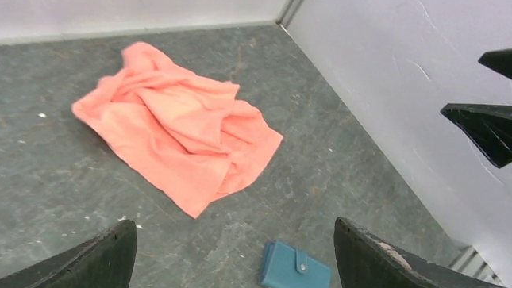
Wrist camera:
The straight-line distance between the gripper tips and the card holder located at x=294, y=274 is 0.40 m.
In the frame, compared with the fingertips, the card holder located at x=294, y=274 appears lower.
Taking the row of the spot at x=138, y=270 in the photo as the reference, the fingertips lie above it.
